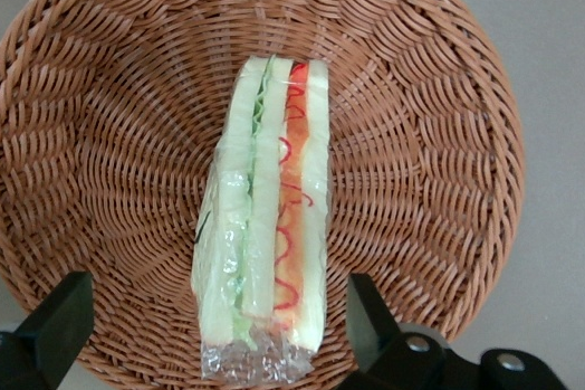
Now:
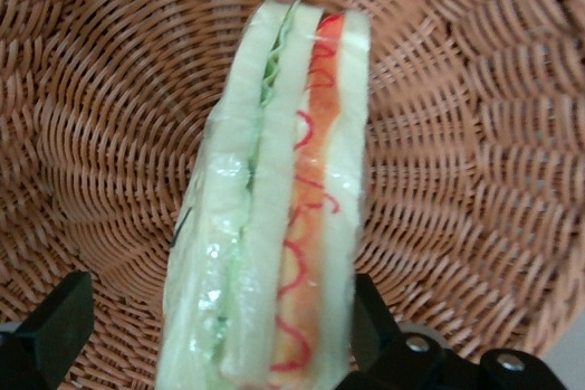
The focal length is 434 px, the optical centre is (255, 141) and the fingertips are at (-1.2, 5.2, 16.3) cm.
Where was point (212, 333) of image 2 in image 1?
[234, 288]
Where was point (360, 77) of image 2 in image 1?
[322, 109]
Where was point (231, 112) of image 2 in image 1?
[233, 142]
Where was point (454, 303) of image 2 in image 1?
[416, 275]
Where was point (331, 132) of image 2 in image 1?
[303, 150]
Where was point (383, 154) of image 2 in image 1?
[349, 164]
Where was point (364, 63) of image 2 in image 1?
[325, 98]
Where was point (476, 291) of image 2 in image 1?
[430, 263]
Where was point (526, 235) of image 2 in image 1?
[460, 215]
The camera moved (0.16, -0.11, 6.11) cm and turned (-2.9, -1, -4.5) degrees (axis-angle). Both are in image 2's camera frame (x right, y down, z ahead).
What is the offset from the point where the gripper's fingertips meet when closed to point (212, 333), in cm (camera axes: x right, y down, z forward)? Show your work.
Same point in image 1: (234, 288)
Lens distortion: small
Corrected for the turn = (234, 288) rotated by (2.9, 1, 4.5) degrees = (231, 262)
Disparity in y = 262 − 333 = -71 px
Pixels from centre = 262 − 141 = 121 px
Depth = (focal length × move down − pixels from centre × move ahead) ÷ disparity = (434 × (-0.11) − 121 × 6.11) ÷ (-71) = (-47.74 − 739.31) ÷ (-71) = -787.05 ÷ (-71) = 11.1 cm
Right of the camera = (x − centre x) × depth ÷ focal length = (212 − 255) × 11.1 ÷ 434 = -1.1 cm
Down from the camera = (y − centre y) × depth ÷ focal length = (333 − 141) × 11.1 ÷ 434 = 4.9 cm
Offset = (right, down, depth) − fingertips = (-1.1, 4.9, 11.1) − (-1.2, 5.2, 16.3) = (0.1, -0.3, -5.2) cm
Between the fingers? no
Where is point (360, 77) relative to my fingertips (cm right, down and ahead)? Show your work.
Same point in image 1: (322, 109)
Lens distortion: small
Corrected for the turn = (322, 109) rotated by (2.9, 1, 4.5) degrees = (333, 92)
Disparity in x = 333 − 360 = -27 px
Pixels from centre = 333 − 255 = 78 px
Depth = (focal length × move right − pixels from centre × move ahead) ÷ disparity = (434 × 0.16 − 78 × 6.11) ÷ (-27) = (69.44 − 476.58) ÷ (-27) = -407.14 ÷ (-27) = 15.1 cm
Right of the camera = (x − centre x) × depth ÷ focal length = (360 − 255) × 15.1 ÷ 434 = 3.7 cm
Down from the camera = (y − centre y) × depth ÷ focal length = (77 − 141) × 15.1 ÷ 434 = -2.2 cm
Offset = (right, down, depth) − fingertips = (3.7, -2.2, 15.1) − (-1.2, 5.2, 16.3) = (4.9, -7.4, -1.2) cm
Between the fingers? no
